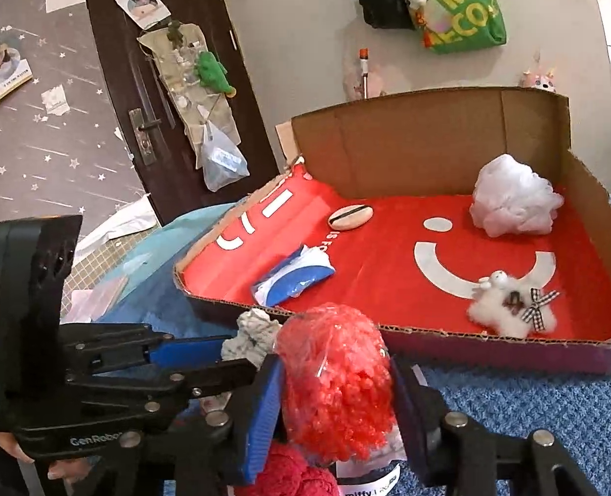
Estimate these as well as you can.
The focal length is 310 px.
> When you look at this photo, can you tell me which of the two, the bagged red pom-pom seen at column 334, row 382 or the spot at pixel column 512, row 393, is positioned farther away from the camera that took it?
the spot at pixel column 512, row 393
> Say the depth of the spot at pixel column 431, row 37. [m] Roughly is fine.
~0.82 m
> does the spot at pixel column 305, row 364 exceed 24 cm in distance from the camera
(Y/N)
N
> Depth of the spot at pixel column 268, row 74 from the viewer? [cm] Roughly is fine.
~142 cm
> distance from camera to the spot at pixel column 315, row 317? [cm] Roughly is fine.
~11 cm
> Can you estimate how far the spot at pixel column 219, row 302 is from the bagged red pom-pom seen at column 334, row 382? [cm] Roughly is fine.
~16 cm
